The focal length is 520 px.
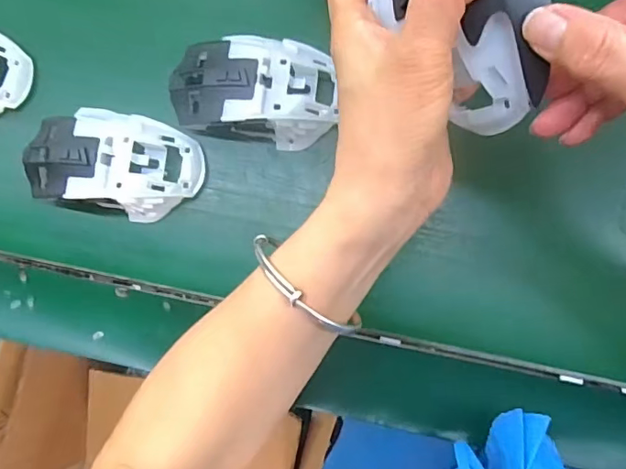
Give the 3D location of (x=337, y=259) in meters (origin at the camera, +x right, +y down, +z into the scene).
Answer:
(0.011, 0.011, 0.231)

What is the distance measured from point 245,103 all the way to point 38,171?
14.8cm

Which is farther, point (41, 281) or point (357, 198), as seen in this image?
point (41, 281)

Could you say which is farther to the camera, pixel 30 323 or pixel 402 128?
pixel 30 323

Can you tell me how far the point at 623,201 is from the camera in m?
0.321

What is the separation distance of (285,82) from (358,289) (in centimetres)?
14.2

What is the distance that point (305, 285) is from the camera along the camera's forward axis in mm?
237

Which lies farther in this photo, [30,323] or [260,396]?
[30,323]

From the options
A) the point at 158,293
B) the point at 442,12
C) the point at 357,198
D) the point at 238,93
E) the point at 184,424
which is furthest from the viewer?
the point at 158,293

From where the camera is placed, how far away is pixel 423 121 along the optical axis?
7.99 inches

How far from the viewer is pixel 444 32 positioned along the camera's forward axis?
189mm

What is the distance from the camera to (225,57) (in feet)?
1.060

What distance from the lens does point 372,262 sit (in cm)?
23.9

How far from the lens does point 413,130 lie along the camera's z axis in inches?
7.96

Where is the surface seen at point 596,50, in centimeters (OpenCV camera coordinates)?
(9.7, -6.3, 17.7)

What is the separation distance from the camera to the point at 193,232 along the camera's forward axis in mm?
346

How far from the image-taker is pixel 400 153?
205mm

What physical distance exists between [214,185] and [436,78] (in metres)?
0.190

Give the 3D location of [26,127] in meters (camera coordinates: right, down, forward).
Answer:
(-0.204, -0.076, 0.370)

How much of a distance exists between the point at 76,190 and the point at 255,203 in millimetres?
111

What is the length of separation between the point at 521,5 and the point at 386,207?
0.091 metres

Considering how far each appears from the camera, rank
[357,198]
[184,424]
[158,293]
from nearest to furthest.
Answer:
[357,198] < [184,424] < [158,293]

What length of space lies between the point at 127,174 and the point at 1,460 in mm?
612
